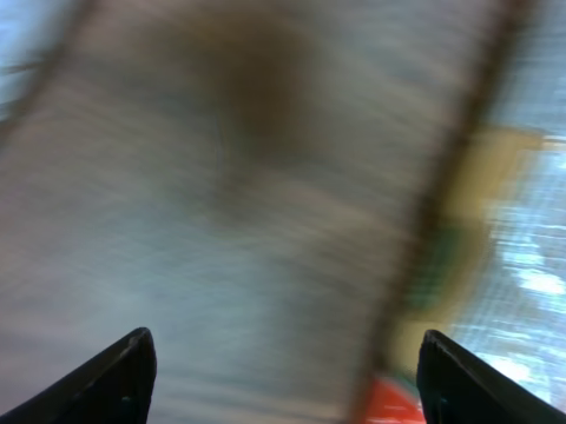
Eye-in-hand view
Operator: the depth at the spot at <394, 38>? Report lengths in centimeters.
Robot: 11.0 cm
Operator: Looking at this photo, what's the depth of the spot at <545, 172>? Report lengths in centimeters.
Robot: 12.6 cm
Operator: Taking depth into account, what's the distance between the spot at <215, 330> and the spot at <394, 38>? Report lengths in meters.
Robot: 0.115 m
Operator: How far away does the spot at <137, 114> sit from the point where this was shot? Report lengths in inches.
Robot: 4.5 in
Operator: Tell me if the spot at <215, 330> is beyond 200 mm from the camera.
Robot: no
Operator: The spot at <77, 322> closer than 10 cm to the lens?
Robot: no
